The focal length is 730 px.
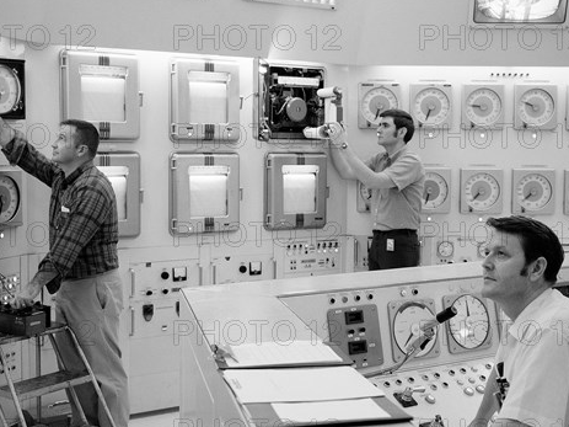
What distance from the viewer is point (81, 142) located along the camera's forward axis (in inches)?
143

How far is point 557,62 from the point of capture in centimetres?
467

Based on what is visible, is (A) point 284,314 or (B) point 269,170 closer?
(A) point 284,314

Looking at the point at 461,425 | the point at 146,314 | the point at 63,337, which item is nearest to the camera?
the point at 461,425

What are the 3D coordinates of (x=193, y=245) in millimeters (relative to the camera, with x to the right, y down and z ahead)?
(-551, 193, 4433)

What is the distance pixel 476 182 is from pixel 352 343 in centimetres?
260

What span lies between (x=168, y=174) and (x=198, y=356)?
2.34 metres

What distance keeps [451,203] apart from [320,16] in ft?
4.95

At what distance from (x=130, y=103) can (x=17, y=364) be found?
154 centimetres

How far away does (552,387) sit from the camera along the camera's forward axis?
1796mm

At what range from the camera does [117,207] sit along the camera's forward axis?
4047 mm

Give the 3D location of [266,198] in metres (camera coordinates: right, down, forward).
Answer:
(-0.12, -0.09, 4.59)

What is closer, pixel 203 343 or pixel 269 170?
pixel 203 343

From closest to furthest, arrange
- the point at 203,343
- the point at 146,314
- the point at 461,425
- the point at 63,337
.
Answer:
1. the point at 203,343
2. the point at 461,425
3. the point at 63,337
4. the point at 146,314

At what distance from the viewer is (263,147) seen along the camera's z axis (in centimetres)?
455

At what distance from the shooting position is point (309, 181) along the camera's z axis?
15.4ft

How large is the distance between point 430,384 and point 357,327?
33cm

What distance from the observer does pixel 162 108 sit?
4.28 meters

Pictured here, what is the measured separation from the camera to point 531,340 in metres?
1.91

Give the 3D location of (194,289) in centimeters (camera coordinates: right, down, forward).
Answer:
(-32, 27, 264)

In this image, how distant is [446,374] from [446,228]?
2.34m

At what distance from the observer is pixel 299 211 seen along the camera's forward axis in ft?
15.3
